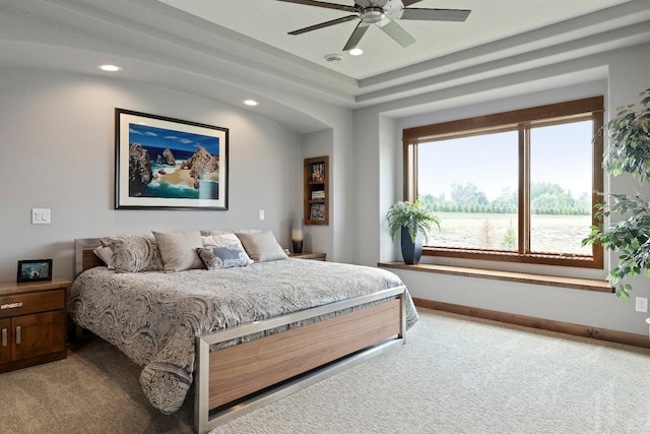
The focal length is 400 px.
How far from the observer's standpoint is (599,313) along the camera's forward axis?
148 inches

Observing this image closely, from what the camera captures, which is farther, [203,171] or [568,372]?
[203,171]

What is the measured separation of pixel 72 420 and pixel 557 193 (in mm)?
4780

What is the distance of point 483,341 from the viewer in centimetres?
374

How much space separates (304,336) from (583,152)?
3593 mm

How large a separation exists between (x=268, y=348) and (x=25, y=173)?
2.69 meters

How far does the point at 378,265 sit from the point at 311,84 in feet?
8.18

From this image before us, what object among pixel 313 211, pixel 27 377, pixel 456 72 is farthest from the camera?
pixel 313 211

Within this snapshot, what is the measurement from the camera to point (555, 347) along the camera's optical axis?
3.58 meters

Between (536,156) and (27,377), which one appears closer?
(27,377)

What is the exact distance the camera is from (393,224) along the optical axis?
5.27m

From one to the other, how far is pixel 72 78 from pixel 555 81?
15.5 feet

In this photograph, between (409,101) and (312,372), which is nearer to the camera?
(312,372)

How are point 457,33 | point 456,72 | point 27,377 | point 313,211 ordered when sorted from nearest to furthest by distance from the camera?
point 27,377
point 457,33
point 456,72
point 313,211

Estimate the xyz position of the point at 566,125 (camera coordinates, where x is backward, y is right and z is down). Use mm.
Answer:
(-4383, 2639, -1000)

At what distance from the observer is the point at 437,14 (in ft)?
8.47

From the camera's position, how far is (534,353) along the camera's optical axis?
3.42 m

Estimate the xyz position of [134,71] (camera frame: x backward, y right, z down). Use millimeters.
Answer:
(-3773, -1794, -1368)

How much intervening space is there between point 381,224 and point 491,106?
199 centimetres

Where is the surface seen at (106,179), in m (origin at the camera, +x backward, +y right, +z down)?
(-3.91, -2.14, -0.37)

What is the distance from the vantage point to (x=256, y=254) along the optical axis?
4.16m

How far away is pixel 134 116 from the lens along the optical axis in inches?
160

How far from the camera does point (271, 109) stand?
4.98m
